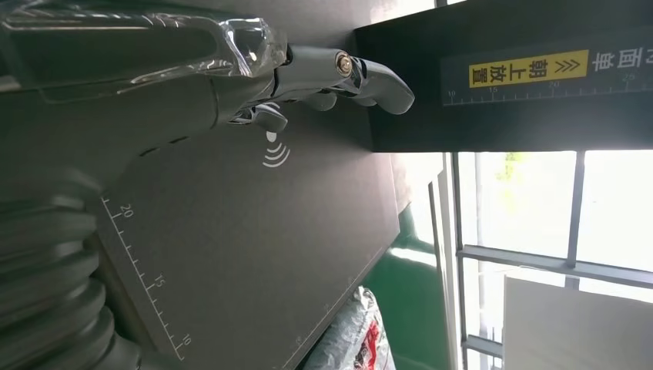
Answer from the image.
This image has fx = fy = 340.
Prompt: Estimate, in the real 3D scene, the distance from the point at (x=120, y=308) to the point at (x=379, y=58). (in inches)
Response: 13.6 inches

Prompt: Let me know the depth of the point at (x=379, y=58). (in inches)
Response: 15.3 inches

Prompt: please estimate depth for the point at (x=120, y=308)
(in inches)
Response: 7.4 inches

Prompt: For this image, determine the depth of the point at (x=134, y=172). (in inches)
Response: 7.5 inches

